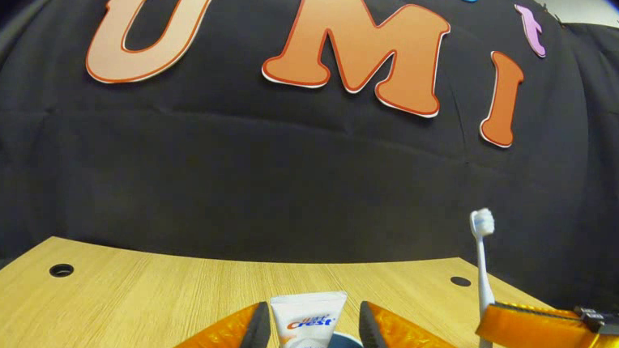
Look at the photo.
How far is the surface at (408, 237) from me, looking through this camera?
57.4 centimetres.
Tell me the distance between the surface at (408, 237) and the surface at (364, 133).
30.2 centimetres.
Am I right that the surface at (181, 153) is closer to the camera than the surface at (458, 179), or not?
Yes.
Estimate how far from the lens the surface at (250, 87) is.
43.8 centimetres.
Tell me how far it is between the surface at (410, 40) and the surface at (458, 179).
38.8 centimetres.
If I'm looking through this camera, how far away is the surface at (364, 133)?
49.8 centimetres.
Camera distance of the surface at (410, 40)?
46.5 centimetres.
